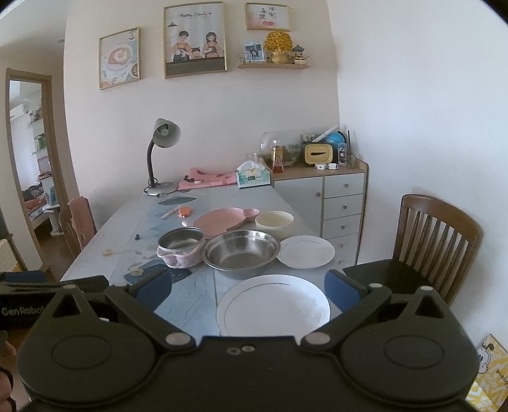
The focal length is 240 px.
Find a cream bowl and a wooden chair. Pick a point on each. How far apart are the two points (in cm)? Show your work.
Cream bowl: at (274, 220), depth ≈ 73.7 cm
Wooden chair: at (435, 240), depth ≈ 81.1 cm
Offset in the image plane ≈ 75.9 cm
Depth offset = 81.1 - 73.7 = 7.4 cm
Distance = √(offset in the image plane² + depth offset²) = √(75.9² + 7.4²) = 76.3 cm
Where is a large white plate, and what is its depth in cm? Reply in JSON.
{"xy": [272, 305], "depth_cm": 45.5}
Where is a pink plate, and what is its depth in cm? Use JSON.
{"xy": [222, 220], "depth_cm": 84.1}
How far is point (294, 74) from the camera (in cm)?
132.6
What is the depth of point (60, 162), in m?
2.25
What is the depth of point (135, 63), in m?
1.11
